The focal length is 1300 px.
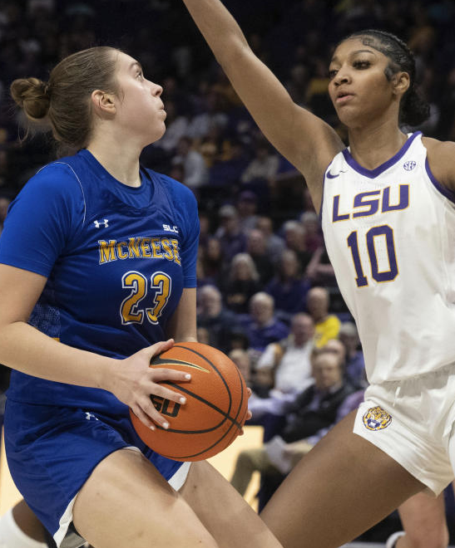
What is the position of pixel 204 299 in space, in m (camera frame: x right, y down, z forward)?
(-0.21, 0.23, 12.03)

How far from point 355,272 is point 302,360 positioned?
723 cm

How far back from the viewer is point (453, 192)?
12.2ft

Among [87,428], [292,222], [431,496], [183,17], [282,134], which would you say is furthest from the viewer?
[183,17]

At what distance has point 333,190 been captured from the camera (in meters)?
3.92

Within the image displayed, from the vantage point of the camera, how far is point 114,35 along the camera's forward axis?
19408 mm

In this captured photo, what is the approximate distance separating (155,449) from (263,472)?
685 cm

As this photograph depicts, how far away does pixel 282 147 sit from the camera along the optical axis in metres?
4.21

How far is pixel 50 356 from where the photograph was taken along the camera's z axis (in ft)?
9.92

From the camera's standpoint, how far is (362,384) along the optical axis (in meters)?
10.0

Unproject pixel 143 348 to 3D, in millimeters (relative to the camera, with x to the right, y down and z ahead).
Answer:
(-215, 190, 3339)

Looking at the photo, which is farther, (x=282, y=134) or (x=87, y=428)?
(x=282, y=134)

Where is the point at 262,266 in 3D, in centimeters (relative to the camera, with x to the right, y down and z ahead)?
(35, -8, 1301)

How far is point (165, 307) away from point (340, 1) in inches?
611

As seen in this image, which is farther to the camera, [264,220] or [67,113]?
[264,220]

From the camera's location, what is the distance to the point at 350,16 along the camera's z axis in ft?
57.5

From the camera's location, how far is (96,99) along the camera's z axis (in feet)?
11.4

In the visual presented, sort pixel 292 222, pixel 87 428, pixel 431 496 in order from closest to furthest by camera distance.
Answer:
1. pixel 87 428
2. pixel 431 496
3. pixel 292 222

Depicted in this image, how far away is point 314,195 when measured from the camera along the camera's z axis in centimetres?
417

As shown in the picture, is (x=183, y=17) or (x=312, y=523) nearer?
(x=312, y=523)

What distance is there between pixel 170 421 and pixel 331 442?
87 centimetres

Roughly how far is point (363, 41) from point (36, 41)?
16154 mm

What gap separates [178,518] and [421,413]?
95 cm
